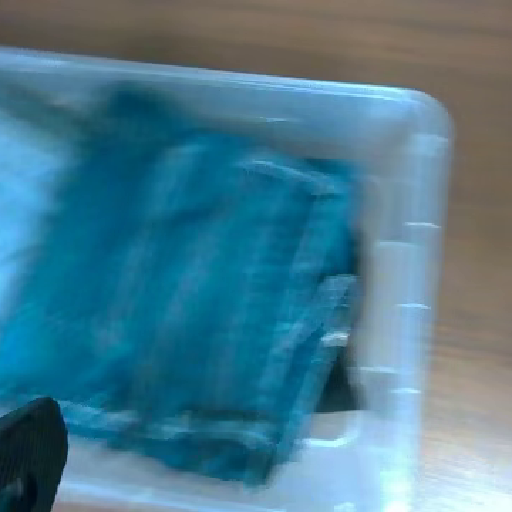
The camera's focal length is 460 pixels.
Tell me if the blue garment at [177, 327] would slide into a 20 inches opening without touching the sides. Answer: Yes.
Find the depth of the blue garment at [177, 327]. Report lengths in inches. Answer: 12.0 inches.
